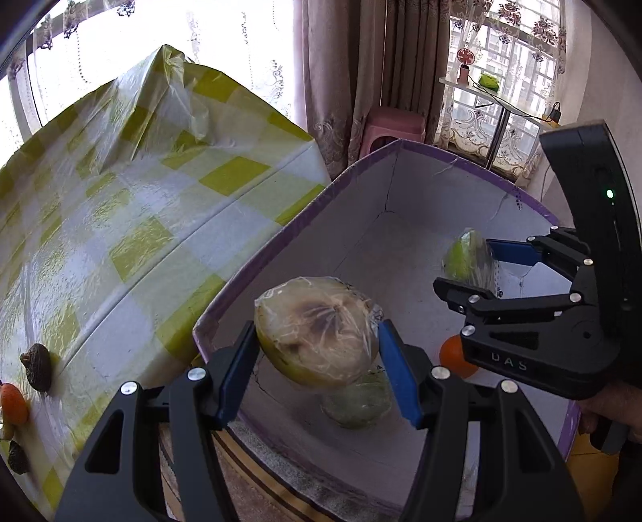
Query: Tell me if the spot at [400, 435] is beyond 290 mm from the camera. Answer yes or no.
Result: no
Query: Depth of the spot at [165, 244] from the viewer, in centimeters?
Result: Roughly 16.6 cm.
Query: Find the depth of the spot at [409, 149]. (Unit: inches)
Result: Close to 10.5 in.
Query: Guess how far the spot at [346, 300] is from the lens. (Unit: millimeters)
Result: Maybe 123 mm.
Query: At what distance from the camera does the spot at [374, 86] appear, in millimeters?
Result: 854 mm.
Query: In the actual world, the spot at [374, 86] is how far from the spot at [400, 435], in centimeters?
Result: That's roughly 116.1 cm.
